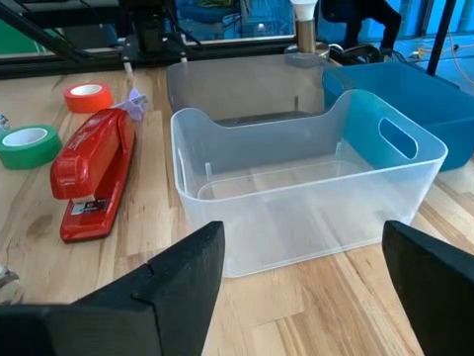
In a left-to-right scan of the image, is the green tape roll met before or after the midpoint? before
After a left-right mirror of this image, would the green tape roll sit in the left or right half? right
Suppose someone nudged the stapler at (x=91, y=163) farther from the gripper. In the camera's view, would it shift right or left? left
